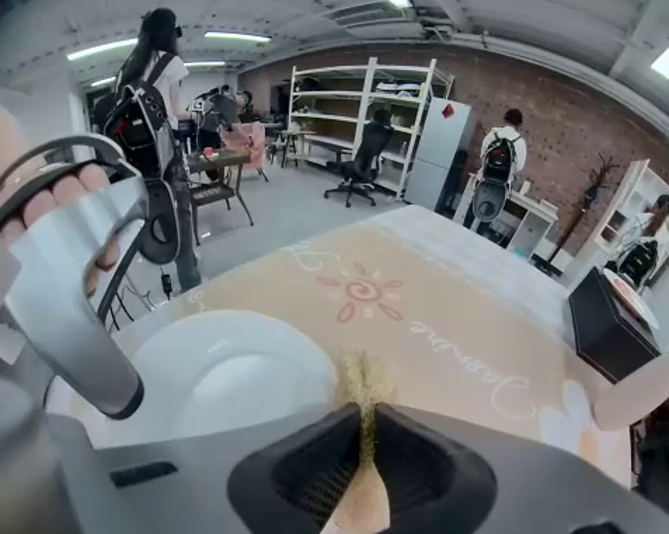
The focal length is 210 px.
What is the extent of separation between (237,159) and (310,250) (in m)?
1.65

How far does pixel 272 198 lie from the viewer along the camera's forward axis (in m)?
2.56

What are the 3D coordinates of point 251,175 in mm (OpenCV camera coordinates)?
(-1340, -1472, 3313)

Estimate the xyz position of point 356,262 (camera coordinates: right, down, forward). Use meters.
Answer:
(0.032, -0.006, 0.306)

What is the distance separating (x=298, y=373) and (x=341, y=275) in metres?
0.16

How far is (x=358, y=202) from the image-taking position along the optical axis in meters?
2.64

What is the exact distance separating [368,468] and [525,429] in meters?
0.17

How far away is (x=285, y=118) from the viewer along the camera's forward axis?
3.87 metres

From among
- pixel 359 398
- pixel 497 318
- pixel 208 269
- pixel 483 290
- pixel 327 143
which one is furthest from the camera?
pixel 327 143

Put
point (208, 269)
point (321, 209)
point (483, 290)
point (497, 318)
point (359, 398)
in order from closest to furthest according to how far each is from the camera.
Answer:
point (359, 398)
point (497, 318)
point (483, 290)
point (208, 269)
point (321, 209)

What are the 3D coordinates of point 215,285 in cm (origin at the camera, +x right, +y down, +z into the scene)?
(-14.8, 1.9, 25.1)

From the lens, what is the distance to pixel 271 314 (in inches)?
8.59

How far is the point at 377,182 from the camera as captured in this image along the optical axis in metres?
3.10

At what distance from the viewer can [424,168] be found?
2.57 metres

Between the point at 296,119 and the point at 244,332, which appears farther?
the point at 296,119

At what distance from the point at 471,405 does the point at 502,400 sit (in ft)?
0.13

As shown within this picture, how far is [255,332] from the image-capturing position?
5.95 inches

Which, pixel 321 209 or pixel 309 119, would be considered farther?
pixel 309 119

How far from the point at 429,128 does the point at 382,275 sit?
9.668ft

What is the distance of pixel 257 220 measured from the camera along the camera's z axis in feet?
6.80

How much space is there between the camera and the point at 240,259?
1576 mm

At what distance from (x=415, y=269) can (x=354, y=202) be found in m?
2.48
